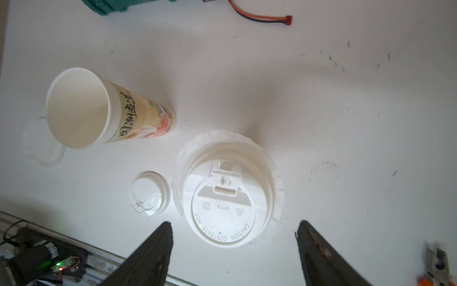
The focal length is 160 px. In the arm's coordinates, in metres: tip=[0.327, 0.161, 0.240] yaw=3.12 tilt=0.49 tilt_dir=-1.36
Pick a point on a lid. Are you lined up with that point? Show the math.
Lid: at (222, 198)
Where the gripper would land: (240, 199)
Offset right in the image ≈ -0.016 m
Offset up in the image ≈ -0.001 m
Image right, in the arm's axes = (cos(yaw), sin(yaw)) = (cos(3.12), sin(3.12)) = (-1.000, 0.022)
Image up, in the arm's axes = (-sin(yaw), cos(yaw)) = (-0.022, -1.000)
Move = offset right * image right + offset up * image up = -0.016 * (-1.000, 0.022) + (-0.001) * (-0.022, -1.000) = (0.016, 0.001) m
New position = tip + move = (0.327, 0.161) + (0.016, 0.001) = (0.343, 0.162) m
Distance to move = sqrt(0.016^2 + 0.001^2) = 0.016 m
Lined up (within 0.02 m)? 0.016 < 0.02, so yes
